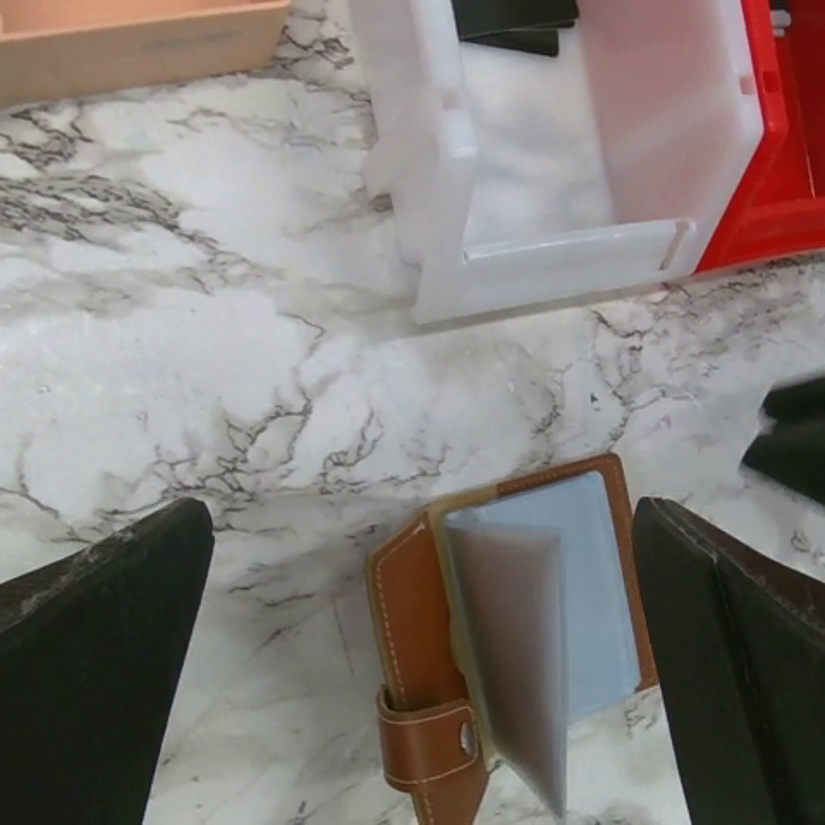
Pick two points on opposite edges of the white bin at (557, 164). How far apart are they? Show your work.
Real size: about 13.7 cm
Edges: (367, 163), (763, 131)
Apparent size = sqrt((763 - 367)^2 + (163 - 131)^2) = 397 px
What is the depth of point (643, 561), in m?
0.143
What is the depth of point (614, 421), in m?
0.321
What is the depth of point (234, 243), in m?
0.261
